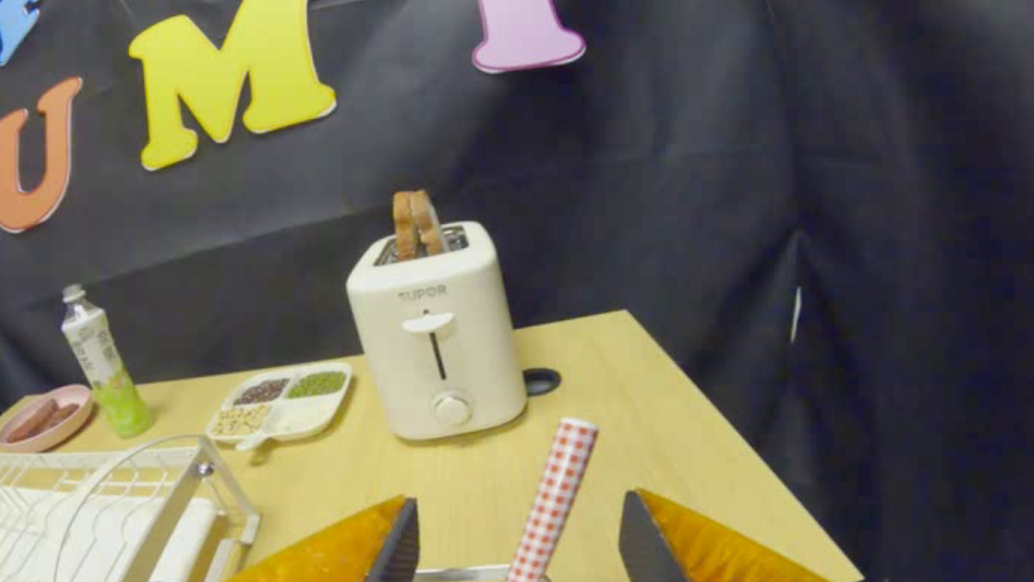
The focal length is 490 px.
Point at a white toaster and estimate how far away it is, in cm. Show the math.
Pixel: (426, 303)
Opposite edges: (364, 349), (509, 317)
Apparent size = sqrt((509 - 364)**2 + (349 - 317)**2) = 148 px
Actual size ~ 12.0 cm
Distance = focal length * actual size / apparent size = 490 * 12.0 / 148 = 39.7 cm
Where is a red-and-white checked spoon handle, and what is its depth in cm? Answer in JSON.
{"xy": [573, 441], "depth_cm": 12.7}
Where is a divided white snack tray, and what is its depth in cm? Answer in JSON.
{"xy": [299, 418], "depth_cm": 45.2}
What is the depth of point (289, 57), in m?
0.560
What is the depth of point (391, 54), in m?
0.586
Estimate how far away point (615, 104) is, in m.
0.653
